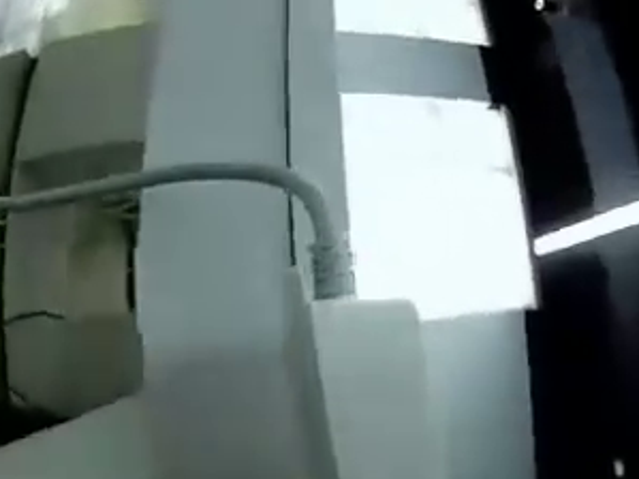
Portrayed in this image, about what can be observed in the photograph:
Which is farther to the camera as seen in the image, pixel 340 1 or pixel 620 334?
pixel 340 1

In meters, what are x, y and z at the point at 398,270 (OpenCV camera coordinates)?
(0.549, 0.213, 3.093)

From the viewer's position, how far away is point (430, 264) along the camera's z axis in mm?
3129

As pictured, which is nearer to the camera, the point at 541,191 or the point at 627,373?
the point at 627,373

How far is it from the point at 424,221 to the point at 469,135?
2.786 ft

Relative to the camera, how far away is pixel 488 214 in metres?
3.26

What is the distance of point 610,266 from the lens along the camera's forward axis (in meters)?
2.47

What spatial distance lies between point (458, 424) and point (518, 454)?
2.014 feet

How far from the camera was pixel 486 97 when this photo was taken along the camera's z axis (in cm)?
344.4

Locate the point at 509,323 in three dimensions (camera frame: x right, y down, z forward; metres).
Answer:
(1.419, 0.617, 3.110)

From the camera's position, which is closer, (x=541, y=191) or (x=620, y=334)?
(x=620, y=334)

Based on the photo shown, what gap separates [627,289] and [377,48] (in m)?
2.60

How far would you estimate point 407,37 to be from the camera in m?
3.48

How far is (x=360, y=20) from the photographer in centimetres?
351.7

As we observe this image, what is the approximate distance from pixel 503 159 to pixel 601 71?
1.18m

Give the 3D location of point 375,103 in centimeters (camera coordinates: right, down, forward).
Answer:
(40.2, -105.1, 334.4)

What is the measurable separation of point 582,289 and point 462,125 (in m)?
1.59

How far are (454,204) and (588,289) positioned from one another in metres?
1.17

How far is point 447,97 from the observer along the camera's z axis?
3392 millimetres

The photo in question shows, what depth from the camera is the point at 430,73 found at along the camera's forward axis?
342.6cm

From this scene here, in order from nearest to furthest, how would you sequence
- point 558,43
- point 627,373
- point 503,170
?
point 627,373 → point 558,43 → point 503,170

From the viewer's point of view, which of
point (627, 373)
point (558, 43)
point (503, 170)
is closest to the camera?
point (627, 373)

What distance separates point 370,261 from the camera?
3085mm
